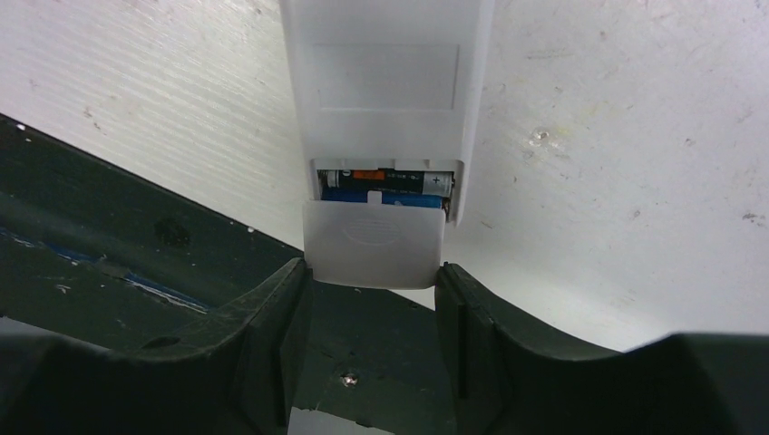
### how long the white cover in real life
47 mm.

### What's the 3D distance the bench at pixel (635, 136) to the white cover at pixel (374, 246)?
97 mm.

